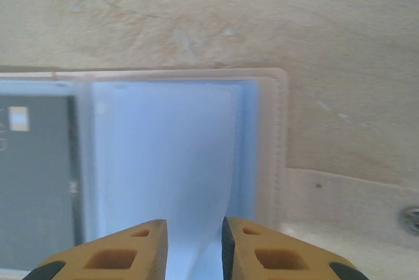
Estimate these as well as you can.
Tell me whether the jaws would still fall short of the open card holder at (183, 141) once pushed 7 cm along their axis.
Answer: No.
